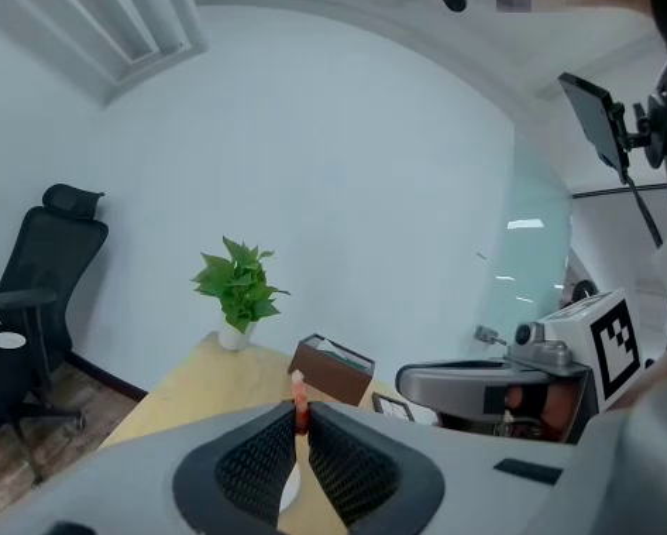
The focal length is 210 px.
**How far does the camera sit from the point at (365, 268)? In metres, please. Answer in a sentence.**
The point at (365, 268) appears at a camera distance of 1.010 metres.

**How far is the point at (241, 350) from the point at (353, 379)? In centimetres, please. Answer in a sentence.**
The estimated distance from the point at (353, 379) to the point at (241, 350) is 31.1 centimetres.

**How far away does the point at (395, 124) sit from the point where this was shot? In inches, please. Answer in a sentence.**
The estimated depth of the point at (395, 124) from the camera is 40.4 inches.

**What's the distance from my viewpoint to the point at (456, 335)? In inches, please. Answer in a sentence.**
The distance from the camera to the point at (456, 335) is 44.5 inches.

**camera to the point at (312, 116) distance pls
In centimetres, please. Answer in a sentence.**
Along the camera's viewing axis, the point at (312, 116) is 94.4 centimetres out.

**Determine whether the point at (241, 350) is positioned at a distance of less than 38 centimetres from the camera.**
no

